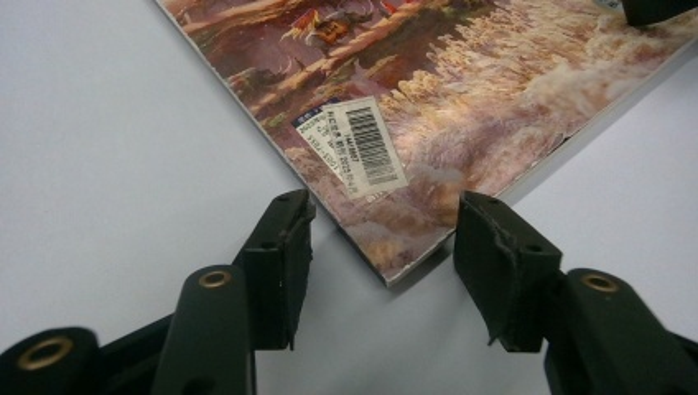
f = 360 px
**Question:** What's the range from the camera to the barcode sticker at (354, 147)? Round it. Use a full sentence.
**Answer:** Along the camera's viewing axis, the barcode sticker at (354, 147) is 12 centimetres out.

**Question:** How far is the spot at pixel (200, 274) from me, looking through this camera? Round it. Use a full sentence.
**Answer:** The spot at pixel (200, 274) has a depth from the camera of 7 centimetres.

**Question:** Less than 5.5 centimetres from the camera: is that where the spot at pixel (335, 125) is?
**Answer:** No

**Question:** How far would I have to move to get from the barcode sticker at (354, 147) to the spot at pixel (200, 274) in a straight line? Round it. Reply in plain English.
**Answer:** Straight-line distance, the barcode sticker at (354, 147) to the spot at pixel (200, 274): 7 centimetres.

